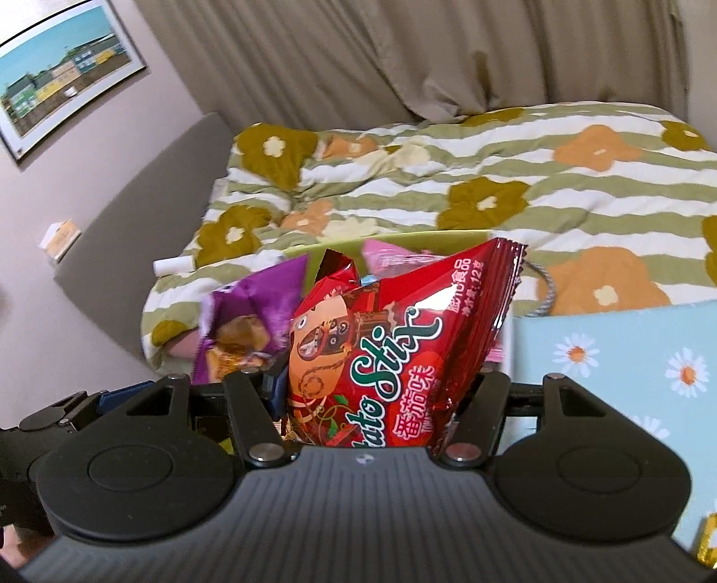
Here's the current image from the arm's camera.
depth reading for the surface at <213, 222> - 106.7 centimeters
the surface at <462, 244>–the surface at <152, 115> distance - 148.3 centimeters
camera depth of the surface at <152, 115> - 113.0 centimeters
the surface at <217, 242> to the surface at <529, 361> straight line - 96.6 centimeters
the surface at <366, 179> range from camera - 102.4 centimeters
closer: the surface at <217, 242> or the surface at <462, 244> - The surface at <462, 244>
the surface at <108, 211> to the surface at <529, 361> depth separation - 59.0 centimeters
